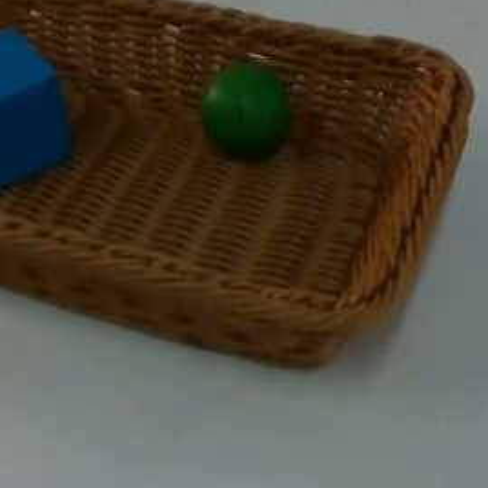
For a 8 centimetres opening, is the green ball at (248,99) narrow enough? (Y/N)
Y

Give me the range from the camera to the green ball at (248,99). Use cm.
I'd estimate 53.0 centimetres.

Checking: how far is the basket at (268,261) from my camera right now? Use cm.
About 50.5 centimetres.

